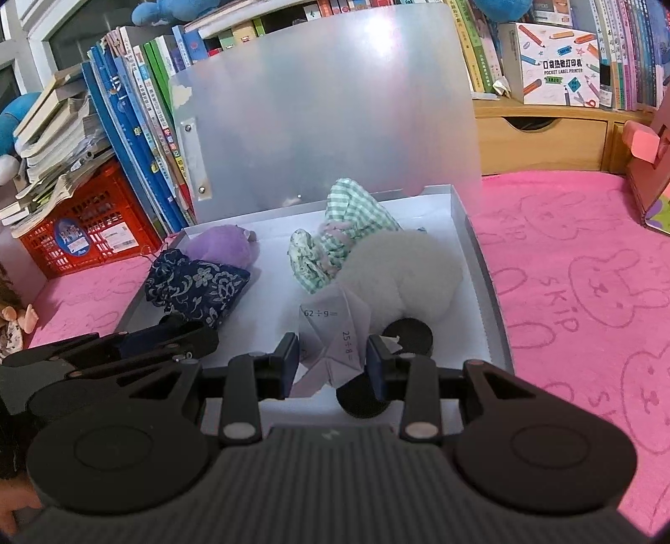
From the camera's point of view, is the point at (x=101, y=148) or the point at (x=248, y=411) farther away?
point at (x=101, y=148)
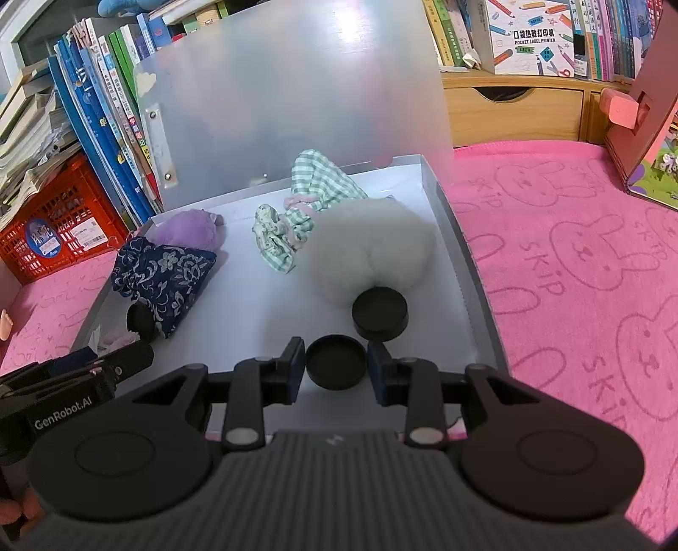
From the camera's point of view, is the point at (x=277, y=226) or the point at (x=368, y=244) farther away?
point at (x=277, y=226)
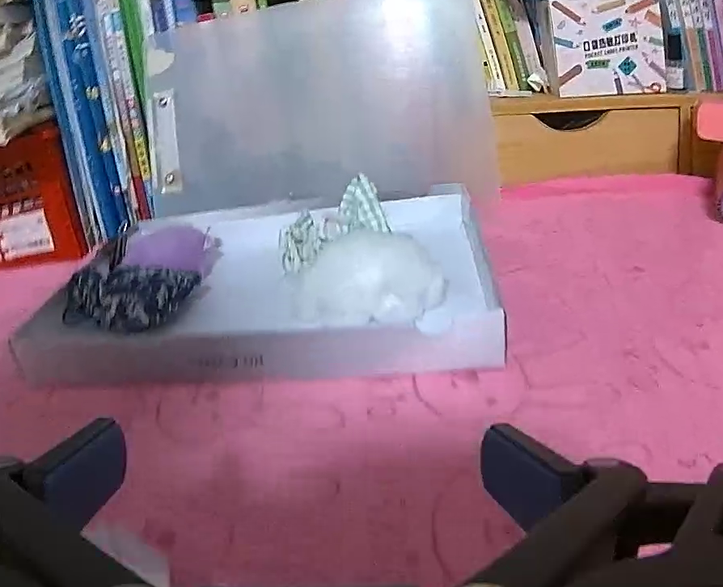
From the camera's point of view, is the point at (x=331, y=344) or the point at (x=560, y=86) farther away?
point at (x=560, y=86)
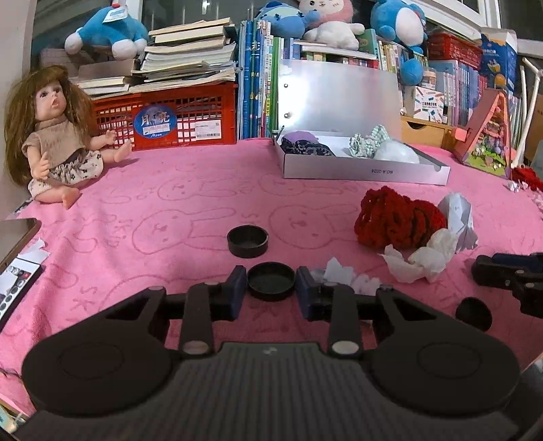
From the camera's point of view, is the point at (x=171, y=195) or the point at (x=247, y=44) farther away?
point at (x=247, y=44)
